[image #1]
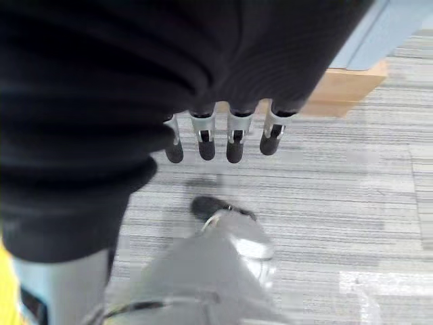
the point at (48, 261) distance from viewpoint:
6.2 centimeters
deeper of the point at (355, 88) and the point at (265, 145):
the point at (355, 88)
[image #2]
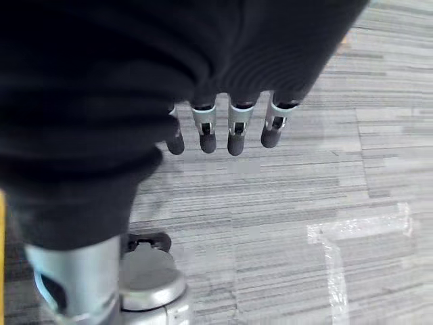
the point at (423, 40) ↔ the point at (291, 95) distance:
104.1 centimeters
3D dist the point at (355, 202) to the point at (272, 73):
70.1 centimeters
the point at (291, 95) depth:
9.1 centimeters
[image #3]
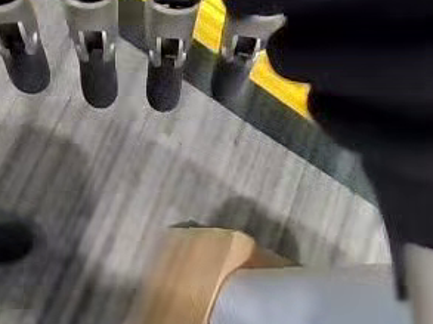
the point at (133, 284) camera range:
59.8 centimeters
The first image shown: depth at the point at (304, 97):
10.0 centimeters
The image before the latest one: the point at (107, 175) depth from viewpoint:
8.0 centimeters
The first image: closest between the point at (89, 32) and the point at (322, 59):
the point at (89, 32)
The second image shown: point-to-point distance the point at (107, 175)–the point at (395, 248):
84.2 centimeters
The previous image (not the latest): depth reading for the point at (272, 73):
7.5 centimeters
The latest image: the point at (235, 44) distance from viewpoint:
15.2 centimeters
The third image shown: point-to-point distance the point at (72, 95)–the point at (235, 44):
47.7 centimeters
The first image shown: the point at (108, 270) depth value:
7.9 centimeters
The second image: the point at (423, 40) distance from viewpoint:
72.1 centimeters
